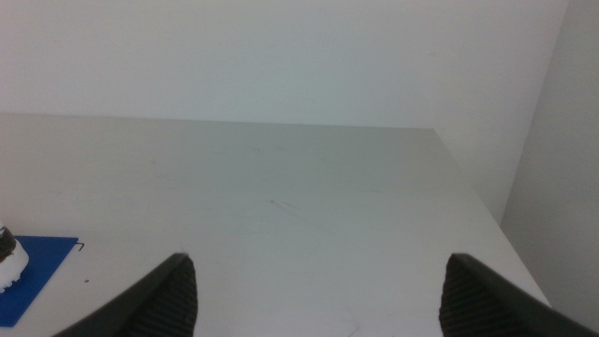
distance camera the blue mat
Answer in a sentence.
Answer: As far as I can tell, the blue mat is 36.9 cm from the camera.
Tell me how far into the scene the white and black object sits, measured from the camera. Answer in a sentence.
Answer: The white and black object has a depth from the camera of 32.3 cm.
